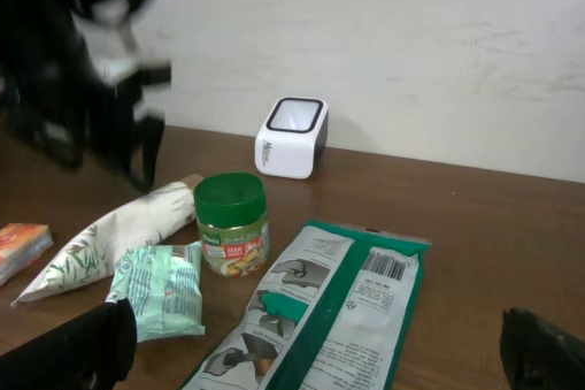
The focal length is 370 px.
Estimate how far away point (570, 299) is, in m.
0.338
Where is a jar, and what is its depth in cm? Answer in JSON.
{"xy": [229, 192], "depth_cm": 34.0}
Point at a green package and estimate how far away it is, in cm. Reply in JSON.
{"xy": [158, 269], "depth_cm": 32.6}
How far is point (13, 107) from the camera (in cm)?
26.9
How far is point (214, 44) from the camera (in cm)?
65.2
